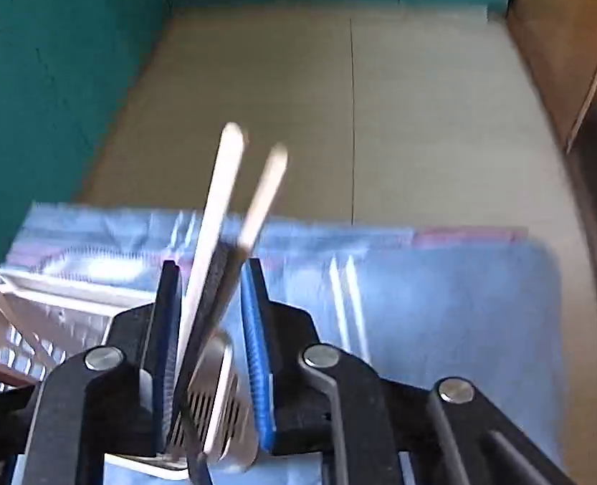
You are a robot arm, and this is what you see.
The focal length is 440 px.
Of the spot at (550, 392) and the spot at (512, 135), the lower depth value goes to the spot at (550, 392).
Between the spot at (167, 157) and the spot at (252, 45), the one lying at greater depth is the spot at (252, 45).
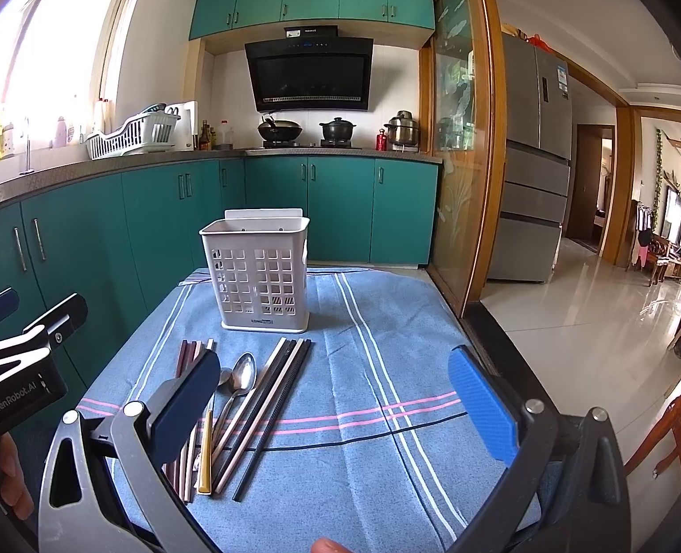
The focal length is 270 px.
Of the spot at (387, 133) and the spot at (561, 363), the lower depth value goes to the spot at (561, 363).
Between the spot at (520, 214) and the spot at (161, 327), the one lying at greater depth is the spot at (520, 214).
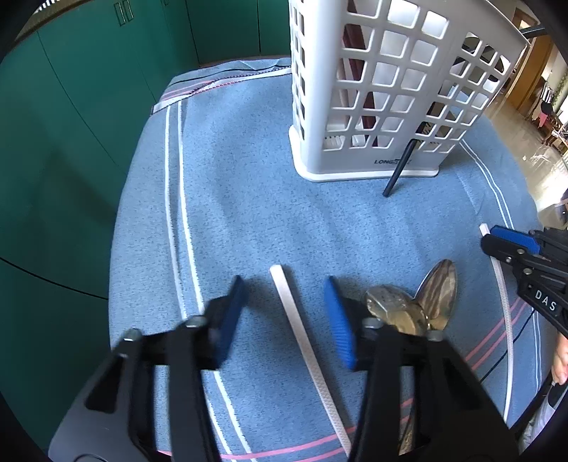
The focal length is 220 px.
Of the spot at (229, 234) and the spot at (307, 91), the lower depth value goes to the spot at (307, 91).
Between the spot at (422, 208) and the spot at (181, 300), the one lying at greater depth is the spot at (422, 208).
